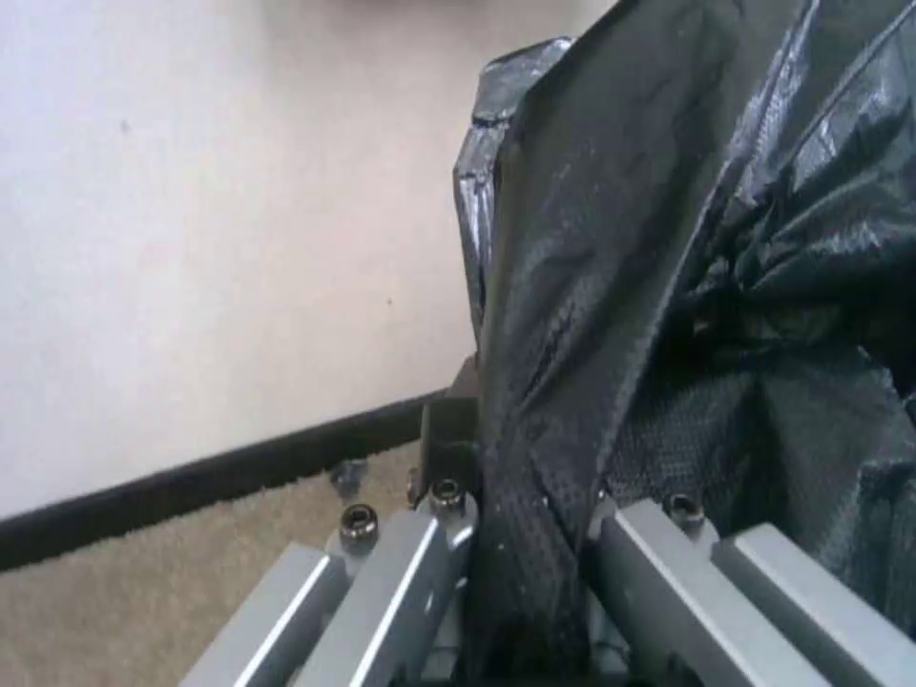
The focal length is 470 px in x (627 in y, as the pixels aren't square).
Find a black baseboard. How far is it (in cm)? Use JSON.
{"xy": [46, 532], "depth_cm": 47.4}
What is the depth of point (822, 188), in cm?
11.8
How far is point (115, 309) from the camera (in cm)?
38.2
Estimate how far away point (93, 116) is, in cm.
30.5
